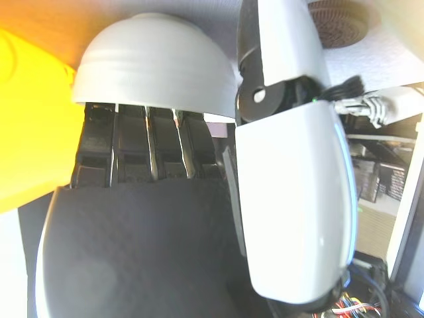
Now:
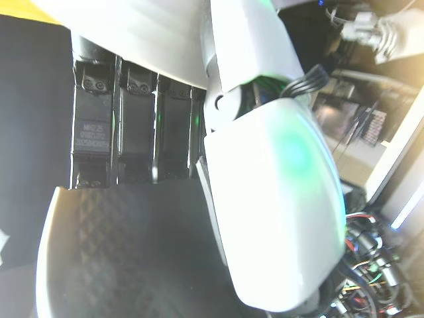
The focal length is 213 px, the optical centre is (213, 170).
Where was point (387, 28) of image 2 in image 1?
[373, 102]
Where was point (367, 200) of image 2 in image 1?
[388, 276]
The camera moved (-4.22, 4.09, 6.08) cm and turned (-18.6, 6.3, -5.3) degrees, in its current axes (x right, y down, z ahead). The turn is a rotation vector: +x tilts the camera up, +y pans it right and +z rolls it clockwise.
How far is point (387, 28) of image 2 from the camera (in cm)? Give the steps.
Match in image 1: (373, 102)
Lens distortion: too large to triangulate
Depth by eye ≈ 85.2 cm
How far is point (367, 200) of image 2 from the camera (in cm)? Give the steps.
Match in image 1: (388, 276)
Lens distortion: too large to triangulate
Depth by eye ≈ 48.7 cm
